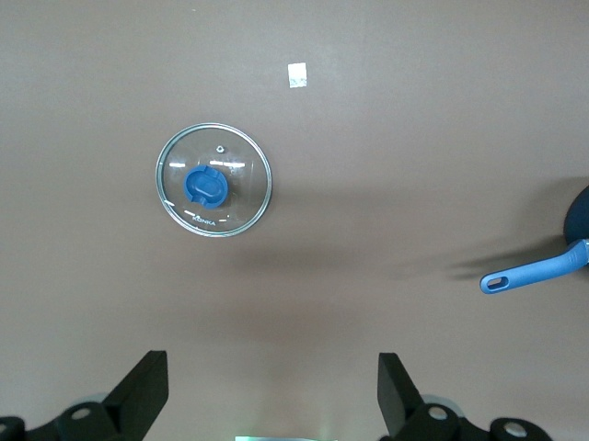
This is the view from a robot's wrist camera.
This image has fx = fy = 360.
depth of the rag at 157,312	Not in view
farther from camera (point 82,73 vs the table at 272,367)	The table at 272,367
point 382,58 ↔ the small white tag at 297,75 distance	11.9 cm
